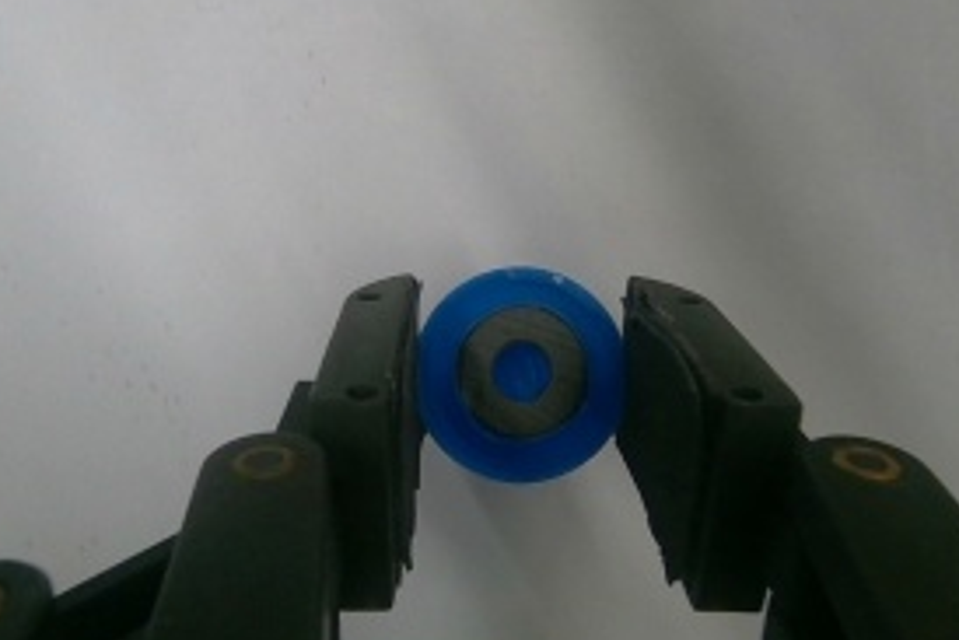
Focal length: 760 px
The small blue disc at <519, 340> less wide than 1.6 inches? (Y/N)
Answer: Y
How far into the scene is the small blue disc at <519, 340>, counting from the camera?
Answer: around 3.5 inches
